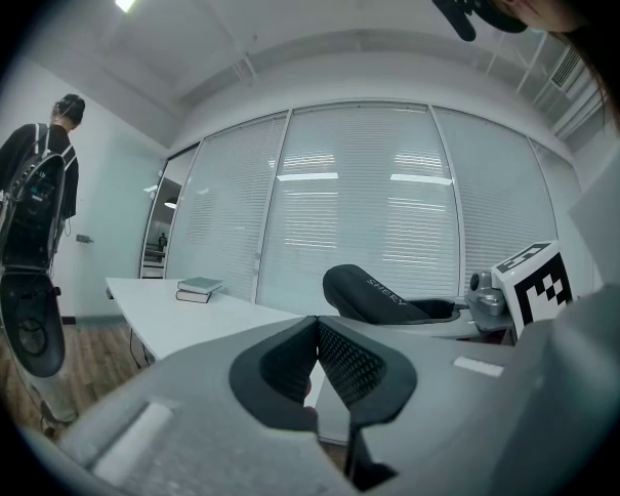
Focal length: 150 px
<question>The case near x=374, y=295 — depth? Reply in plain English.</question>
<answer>The z-distance from the camera to the case near x=374, y=295 is 15.2 cm.</answer>
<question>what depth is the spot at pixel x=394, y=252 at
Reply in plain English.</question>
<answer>The camera is separated from the spot at pixel x=394, y=252 by 71.4 cm.</answer>
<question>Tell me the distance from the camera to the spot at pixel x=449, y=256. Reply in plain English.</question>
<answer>Relative to the camera, the spot at pixel x=449, y=256 sits at a depth of 62.8 cm.</answer>
